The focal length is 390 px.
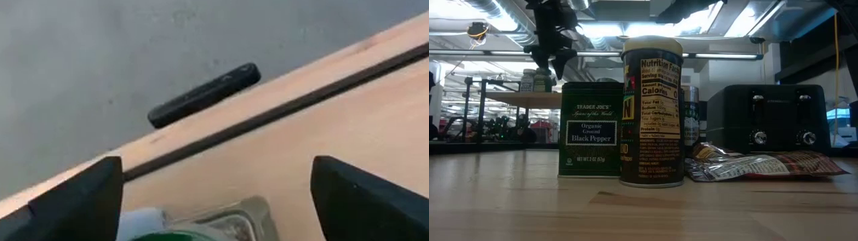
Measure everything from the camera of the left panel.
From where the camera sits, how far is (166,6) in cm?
121.8

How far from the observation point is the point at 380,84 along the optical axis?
0.189 meters

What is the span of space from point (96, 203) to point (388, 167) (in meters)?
0.145

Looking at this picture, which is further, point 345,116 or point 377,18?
point 377,18

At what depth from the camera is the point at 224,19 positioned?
1176 millimetres

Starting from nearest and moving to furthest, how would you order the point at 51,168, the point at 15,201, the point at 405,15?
the point at 15,201 < the point at 405,15 < the point at 51,168

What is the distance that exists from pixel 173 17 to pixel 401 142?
1.096 m

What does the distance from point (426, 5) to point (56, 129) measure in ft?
3.717

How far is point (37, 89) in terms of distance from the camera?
1266 millimetres

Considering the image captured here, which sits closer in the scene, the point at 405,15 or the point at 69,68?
the point at 405,15

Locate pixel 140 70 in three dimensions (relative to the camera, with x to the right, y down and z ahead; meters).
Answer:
(-0.235, -0.156, 1.206)

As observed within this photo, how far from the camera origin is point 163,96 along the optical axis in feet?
3.872

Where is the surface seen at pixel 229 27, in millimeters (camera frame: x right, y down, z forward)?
(42, -278, 1171)

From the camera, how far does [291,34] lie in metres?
1.136

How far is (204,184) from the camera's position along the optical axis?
19.9 cm

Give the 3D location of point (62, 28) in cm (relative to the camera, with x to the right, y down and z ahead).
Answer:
(-51.7, -31.3, 127.8)

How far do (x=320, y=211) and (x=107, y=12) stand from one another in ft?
4.159

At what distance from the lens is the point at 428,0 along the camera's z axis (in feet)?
3.554

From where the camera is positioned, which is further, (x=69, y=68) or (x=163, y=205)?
(x=69, y=68)

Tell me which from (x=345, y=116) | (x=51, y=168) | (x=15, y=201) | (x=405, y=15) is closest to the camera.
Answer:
(x=345, y=116)

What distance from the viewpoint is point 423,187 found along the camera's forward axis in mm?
180

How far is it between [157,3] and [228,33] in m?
0.254

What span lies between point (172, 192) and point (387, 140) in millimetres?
105
